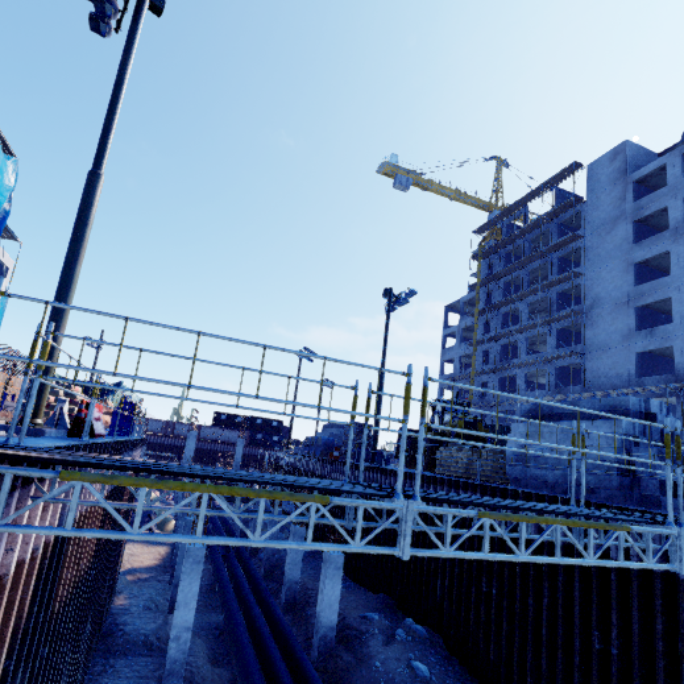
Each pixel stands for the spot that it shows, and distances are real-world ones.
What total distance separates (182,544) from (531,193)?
50.6 metres

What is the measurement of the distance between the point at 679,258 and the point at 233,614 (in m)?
39.8

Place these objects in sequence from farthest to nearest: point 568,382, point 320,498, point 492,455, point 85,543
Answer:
point 568,382 → point 492,455 → point 85,543 → point 320,498

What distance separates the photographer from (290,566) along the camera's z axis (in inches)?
750

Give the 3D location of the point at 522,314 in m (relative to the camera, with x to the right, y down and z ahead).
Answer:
(20.51, -2.94, 49.26)

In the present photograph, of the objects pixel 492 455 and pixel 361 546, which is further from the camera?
pixel 492 455

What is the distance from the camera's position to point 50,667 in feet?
22.7

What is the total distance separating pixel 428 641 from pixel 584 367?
3211 centimetres

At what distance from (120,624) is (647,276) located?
46001 millimetres

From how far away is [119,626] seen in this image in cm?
1527

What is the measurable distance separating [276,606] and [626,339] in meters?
35.5

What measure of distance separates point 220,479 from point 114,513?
2.90 feet

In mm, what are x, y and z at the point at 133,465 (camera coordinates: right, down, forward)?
(-1825, 1093, 3558)

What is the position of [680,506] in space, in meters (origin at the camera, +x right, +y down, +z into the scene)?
(4.48, 2.21, 5.64)

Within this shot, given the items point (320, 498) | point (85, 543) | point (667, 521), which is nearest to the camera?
point (320, 498)

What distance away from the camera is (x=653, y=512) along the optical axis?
378 inches

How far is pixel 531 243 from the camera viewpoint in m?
52.8

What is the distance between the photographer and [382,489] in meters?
4.66

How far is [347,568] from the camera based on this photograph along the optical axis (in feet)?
76.6

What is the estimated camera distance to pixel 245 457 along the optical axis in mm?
66438

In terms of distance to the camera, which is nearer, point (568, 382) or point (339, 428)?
point (339, 428)

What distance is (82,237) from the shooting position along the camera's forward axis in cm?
899

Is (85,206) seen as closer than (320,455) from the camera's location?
Yes
